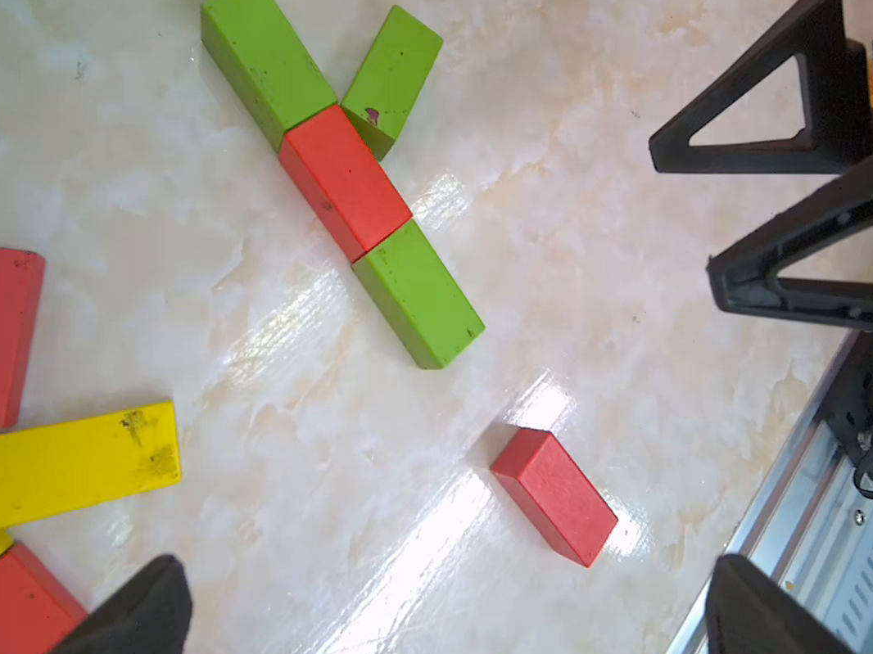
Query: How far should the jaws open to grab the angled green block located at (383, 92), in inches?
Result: 1.1 in
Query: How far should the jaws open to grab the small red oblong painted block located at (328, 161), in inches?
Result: 1.4 in
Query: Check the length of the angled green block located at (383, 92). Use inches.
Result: 2.5 in
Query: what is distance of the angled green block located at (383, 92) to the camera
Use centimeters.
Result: 25.8 cm
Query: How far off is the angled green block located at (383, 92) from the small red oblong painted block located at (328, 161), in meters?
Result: 0.043 m
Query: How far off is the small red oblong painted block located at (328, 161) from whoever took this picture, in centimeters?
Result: 24.3 cm
